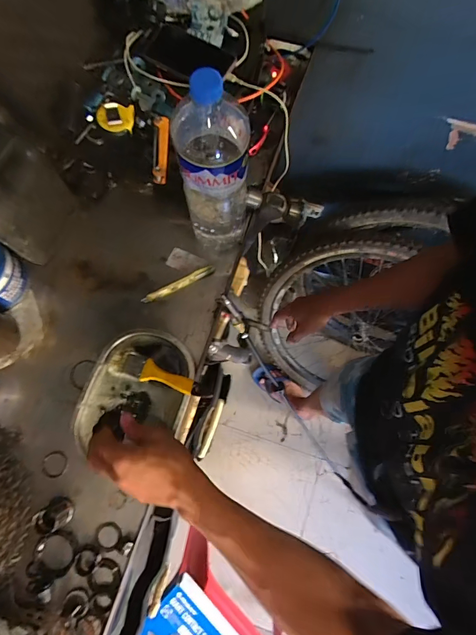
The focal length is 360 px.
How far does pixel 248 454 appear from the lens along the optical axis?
1358 mm

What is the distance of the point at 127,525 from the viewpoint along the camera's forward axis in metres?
0.544

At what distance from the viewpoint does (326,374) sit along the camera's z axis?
1.368 meters

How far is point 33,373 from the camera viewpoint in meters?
0.592

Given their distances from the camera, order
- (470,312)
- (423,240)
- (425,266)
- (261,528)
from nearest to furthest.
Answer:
(470,312), (261,528), (425,266), (423,240)

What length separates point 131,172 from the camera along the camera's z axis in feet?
2.059

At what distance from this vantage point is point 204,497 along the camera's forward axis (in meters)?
0.398

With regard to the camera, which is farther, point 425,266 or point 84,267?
point 84,267

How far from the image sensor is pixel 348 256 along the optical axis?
1.008m

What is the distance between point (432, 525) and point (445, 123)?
0.819 m

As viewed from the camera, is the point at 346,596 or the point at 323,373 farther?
the point at 323,373

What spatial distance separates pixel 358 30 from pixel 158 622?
128.4cm

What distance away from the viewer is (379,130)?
84.3 cm

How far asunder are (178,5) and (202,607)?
122.0 cm

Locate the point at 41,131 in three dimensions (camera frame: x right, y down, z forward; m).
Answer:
(-0.312, -0.295, 0.569)

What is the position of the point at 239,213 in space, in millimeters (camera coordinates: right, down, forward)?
(2, -169, 579)

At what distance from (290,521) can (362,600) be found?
107.6 centimetres

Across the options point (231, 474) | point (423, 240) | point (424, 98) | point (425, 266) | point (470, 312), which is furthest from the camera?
point (231, 474)

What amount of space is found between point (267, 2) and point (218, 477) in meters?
1.355

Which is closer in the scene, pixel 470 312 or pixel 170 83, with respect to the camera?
pixel 470 312

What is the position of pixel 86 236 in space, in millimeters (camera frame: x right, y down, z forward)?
(-263, -140, 622)

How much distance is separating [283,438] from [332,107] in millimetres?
1095

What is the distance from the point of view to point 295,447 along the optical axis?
1365mm
